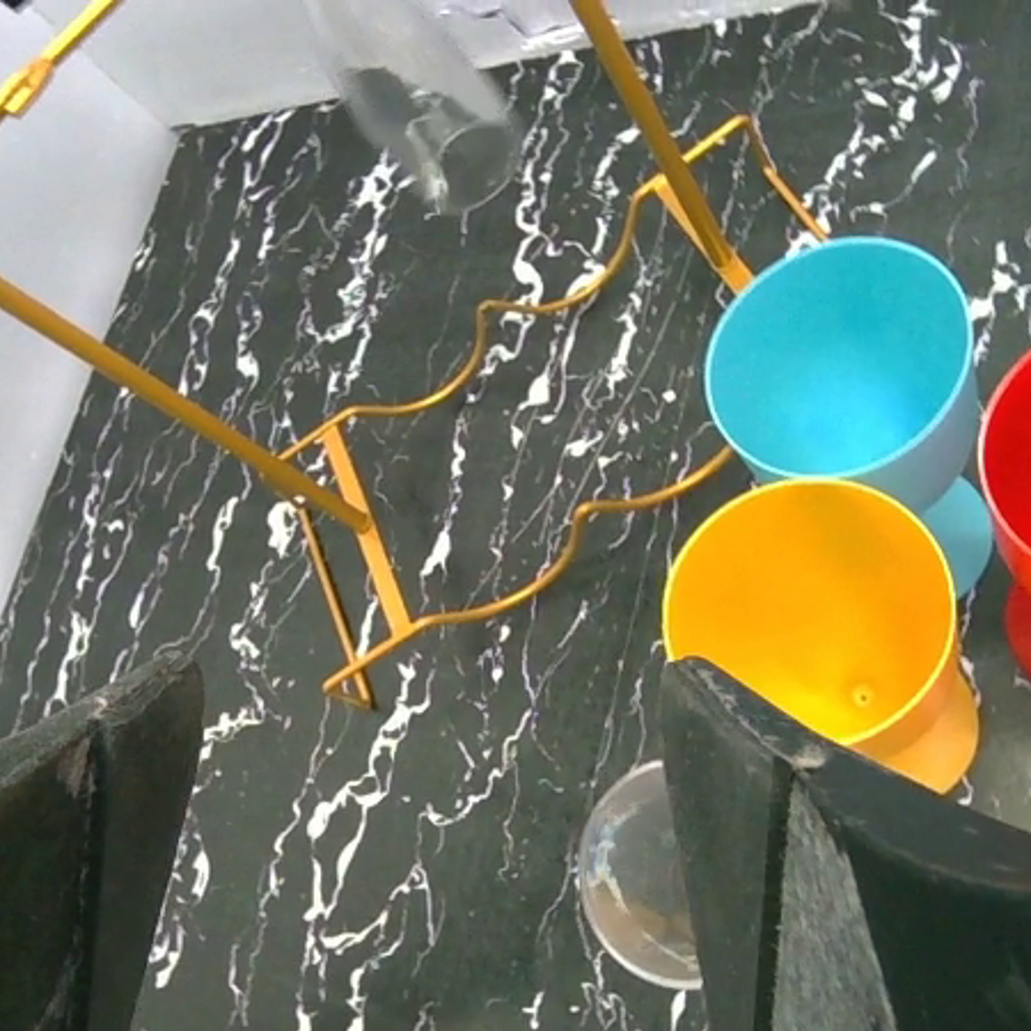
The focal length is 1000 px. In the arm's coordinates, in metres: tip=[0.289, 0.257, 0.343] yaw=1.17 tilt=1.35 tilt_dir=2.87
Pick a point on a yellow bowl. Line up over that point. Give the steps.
Yellow bowl: at (809, 596)
Going straight down, the gripper lands at: (861, 890)
Offset right in the picture ~ 0.018 m (measured parallel to the ground, though from here the point appears left of the landing spot)
Offset up in the picture ~ 0.088 m
Picture right, in the arm's axes = (cos(yaw), sin(yaw)) = (cos(1.17), sin(1.17)) = (0.390, 0.921)
Picture up, in the arm's axes = (-sin(yaw), cos(yaw)) = (-0.921, 0.390)
Move = offset right * picture right + offset up * picture up = 0.018 * (0.390, 0.921) + 0.088 * (-0.921, 0.390) = (-0.074, 0.051) m
New position = tip + move = (0.289, 0.257) + (-0.074, 0.051) = (0.215, 0.308) m
Length of the move = sqrt((-0.074)**2 + 0.051**2) = 0.090 m
Lined up already (within 0.02 m)? 0.090 >= 0.02, so no
